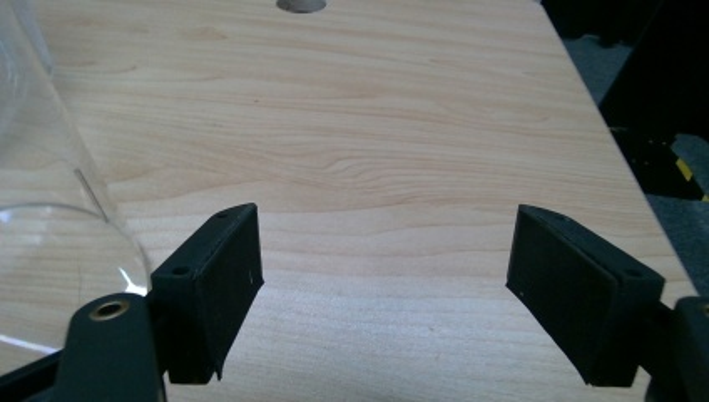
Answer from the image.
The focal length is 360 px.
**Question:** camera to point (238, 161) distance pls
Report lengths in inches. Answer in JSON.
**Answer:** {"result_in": 8.1}

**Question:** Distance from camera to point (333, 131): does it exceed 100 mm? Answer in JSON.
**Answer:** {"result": true}

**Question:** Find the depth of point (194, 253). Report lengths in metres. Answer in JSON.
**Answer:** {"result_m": 0.072}

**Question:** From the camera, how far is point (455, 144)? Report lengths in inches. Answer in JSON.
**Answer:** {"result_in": 8.9}

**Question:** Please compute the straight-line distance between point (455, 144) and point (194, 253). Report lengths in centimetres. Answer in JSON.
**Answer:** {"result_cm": 18.6}

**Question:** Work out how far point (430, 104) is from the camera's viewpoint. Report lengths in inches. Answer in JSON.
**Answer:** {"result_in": 10.0}

